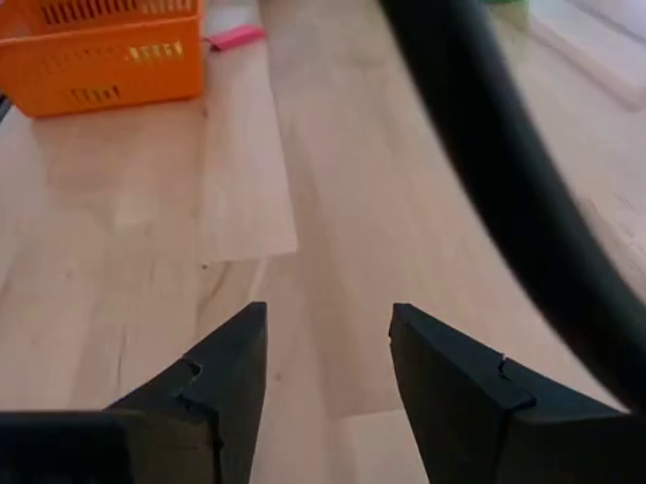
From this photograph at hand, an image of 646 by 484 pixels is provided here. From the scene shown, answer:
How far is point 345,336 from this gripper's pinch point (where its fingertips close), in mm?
64

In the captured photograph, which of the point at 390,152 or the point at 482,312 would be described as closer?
the point at 482,312

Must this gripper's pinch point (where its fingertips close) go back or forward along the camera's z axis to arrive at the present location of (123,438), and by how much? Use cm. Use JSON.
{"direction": "back", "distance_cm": 7.6}

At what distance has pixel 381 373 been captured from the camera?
0.16 meters

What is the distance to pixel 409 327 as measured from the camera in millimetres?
93

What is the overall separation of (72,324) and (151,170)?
10.6cm

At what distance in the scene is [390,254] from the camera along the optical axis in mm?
200

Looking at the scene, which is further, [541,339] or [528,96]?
[528,96]

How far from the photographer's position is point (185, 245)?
207 mm

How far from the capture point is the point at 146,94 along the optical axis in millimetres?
295

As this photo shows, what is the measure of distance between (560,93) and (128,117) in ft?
0.94

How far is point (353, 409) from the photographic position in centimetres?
15.0

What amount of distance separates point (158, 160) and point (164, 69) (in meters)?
0.07

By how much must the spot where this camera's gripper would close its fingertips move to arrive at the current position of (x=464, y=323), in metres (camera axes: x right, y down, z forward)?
(0.052, 0.013, 0.065)

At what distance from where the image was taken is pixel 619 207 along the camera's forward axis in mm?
217

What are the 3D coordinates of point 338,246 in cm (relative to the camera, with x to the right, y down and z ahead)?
(0.7, 0.2, 20.4)

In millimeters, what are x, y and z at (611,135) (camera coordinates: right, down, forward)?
(164, -61, 259)

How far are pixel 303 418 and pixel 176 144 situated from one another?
19.0cm

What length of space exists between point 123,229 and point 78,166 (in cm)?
7.3

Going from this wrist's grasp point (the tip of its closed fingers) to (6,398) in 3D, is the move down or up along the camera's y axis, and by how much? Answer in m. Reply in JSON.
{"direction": "down", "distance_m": 0.040}

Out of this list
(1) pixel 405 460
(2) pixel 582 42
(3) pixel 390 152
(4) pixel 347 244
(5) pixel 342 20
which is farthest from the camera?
(5) pixel 342 20

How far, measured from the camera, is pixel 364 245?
0.669ft

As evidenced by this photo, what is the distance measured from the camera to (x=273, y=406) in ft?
0.50

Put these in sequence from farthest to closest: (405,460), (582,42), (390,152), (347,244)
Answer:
(582,42) → (390,152) → (347,244) → (405,460)

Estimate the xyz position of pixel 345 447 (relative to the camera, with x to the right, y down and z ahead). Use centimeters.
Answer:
(0.7, 6.6, 14.2)

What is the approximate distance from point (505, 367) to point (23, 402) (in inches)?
6.53
